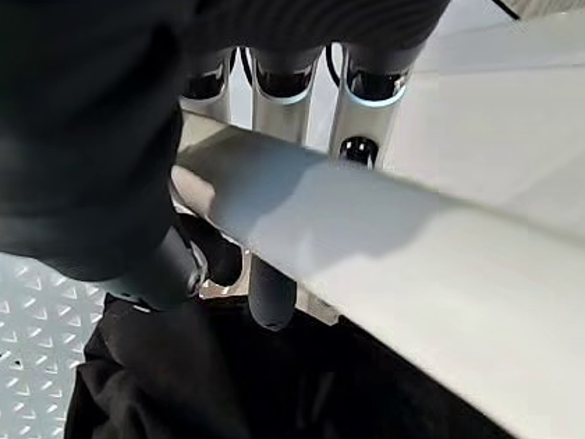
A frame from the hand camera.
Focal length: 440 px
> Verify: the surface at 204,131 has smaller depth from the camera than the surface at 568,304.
Nope.
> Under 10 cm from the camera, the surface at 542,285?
Yep.
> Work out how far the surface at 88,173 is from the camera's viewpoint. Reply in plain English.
Close to 6 cm.
